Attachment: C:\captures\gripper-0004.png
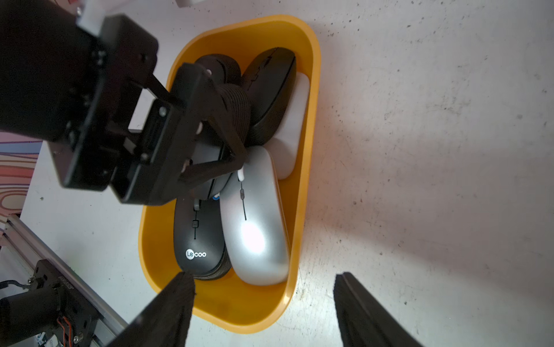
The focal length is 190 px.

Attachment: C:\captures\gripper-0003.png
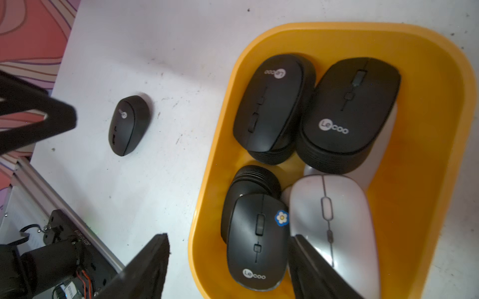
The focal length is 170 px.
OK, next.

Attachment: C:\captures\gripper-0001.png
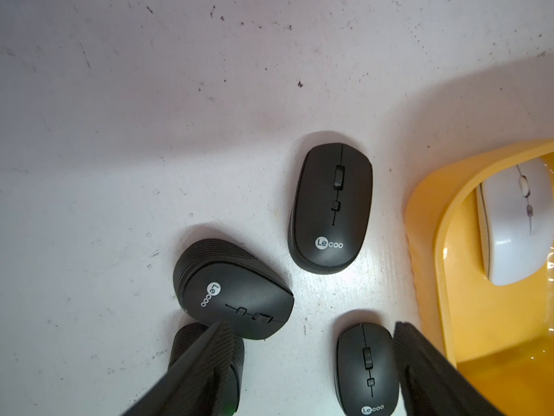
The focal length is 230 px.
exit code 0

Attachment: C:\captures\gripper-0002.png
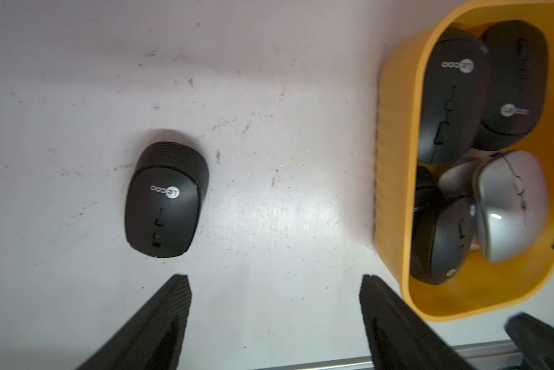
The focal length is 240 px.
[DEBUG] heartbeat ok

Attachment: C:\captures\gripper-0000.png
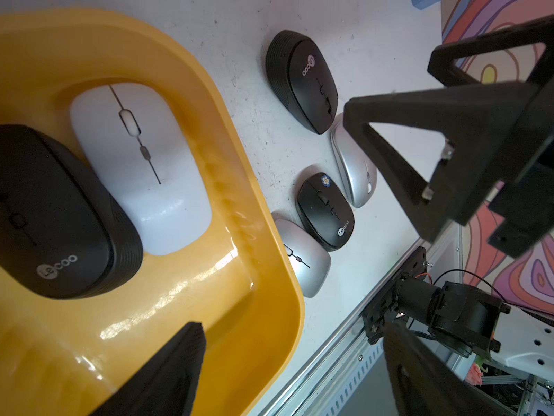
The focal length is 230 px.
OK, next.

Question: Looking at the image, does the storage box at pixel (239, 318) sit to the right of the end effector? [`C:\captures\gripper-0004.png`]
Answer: No.

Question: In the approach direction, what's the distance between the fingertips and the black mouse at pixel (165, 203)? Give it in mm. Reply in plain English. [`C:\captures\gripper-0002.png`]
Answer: 86 millimeters from the fingertips.

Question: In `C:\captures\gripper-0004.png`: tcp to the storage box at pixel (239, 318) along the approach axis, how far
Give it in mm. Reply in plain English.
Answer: Approx. 29 millimeters.

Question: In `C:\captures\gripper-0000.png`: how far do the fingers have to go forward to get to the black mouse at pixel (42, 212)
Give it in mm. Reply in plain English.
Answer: About 44 millimeters along the axis.

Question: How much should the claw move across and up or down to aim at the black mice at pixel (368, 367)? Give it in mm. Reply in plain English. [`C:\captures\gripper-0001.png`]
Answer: I'd say 51 millimeters right and 124 millimeters down.

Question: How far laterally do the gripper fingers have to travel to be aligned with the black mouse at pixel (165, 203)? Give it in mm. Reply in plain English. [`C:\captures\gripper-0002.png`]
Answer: About 83 millimeters left, I think.

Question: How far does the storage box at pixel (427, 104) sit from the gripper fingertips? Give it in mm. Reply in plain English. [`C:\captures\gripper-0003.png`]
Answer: Estimated at 169 millimeters.

